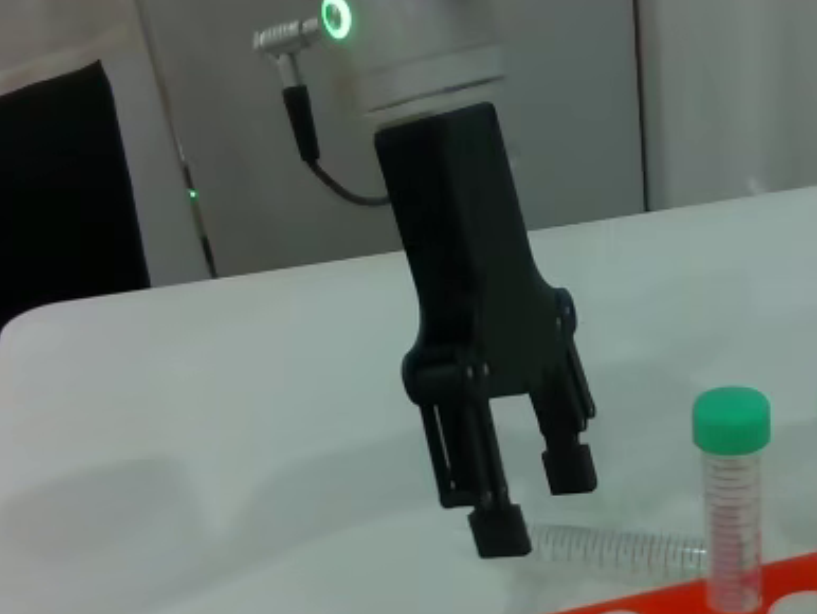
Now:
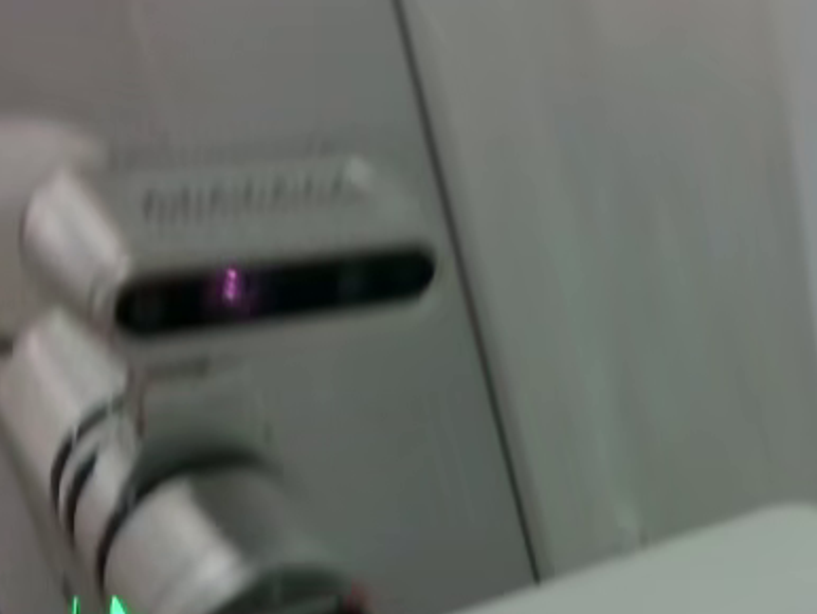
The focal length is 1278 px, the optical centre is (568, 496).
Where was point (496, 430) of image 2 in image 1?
[637, 72]
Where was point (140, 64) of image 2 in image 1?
out of view
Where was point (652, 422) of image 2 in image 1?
[813, 76]
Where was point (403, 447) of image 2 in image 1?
[538, 74]
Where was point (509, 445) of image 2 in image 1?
[647, 90]
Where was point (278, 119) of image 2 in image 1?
out of view
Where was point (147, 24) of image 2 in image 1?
out of view
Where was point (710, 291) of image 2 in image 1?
out of view
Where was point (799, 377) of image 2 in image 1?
out of view
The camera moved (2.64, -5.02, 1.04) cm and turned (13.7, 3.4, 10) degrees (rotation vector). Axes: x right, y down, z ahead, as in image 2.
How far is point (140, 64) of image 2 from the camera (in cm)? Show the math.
Match in image 1: out of view, so can't triangulate
Depth ≈ 152.8 cm
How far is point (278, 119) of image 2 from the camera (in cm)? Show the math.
Match in image 1: out of view, so can't triangulate
Depth ≈ 157.5 cm
